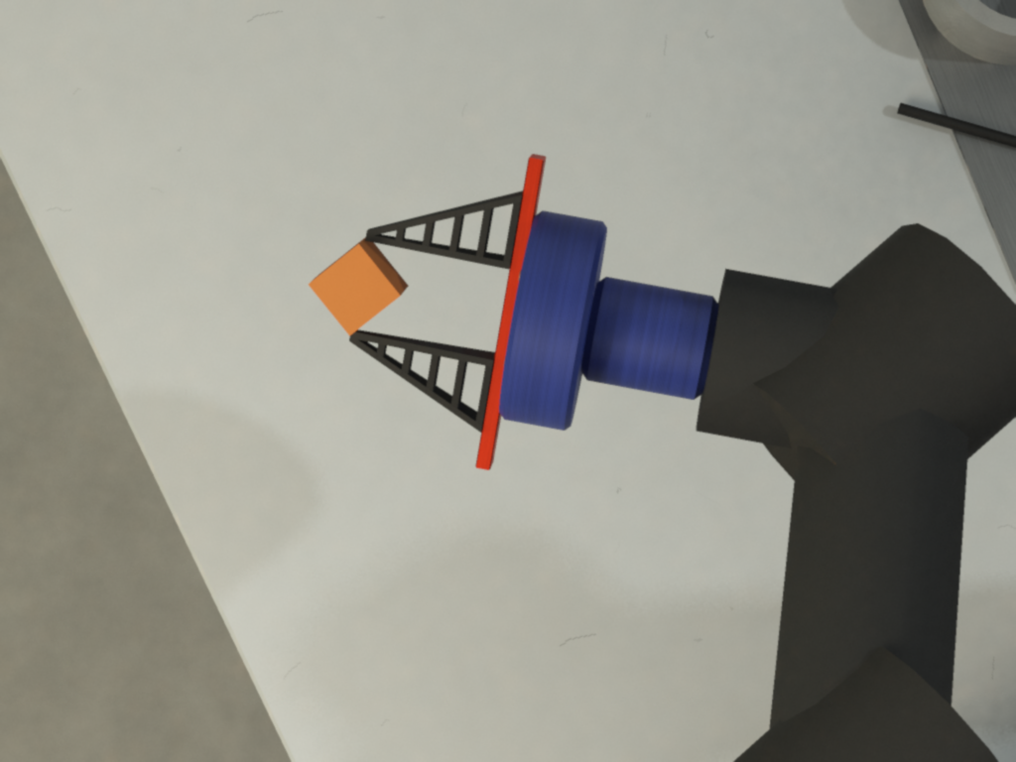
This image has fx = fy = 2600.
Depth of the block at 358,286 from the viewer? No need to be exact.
I'd say 3 feet.
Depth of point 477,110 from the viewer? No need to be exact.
I'd say 4 feet.
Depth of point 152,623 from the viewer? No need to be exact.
I'd say 7 feet.
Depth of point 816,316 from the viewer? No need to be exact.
I'd say 3 feet.
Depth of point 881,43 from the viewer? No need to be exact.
I'd say 4 feet.
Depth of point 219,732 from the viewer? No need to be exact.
I'd say 6 feet.
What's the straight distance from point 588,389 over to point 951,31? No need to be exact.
Close to 1 foot.
